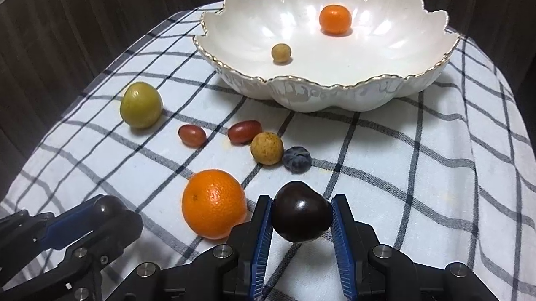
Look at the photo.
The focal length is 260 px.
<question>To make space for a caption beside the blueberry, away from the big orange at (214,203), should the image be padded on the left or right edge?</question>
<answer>right</answer>
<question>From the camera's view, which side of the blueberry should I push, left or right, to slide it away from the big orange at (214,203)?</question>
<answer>left</answer>
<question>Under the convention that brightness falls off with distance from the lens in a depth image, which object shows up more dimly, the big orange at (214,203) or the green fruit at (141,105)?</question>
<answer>the green fruit</answer>
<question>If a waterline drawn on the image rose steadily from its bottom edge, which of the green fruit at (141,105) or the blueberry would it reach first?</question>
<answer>the blueberry</answer>
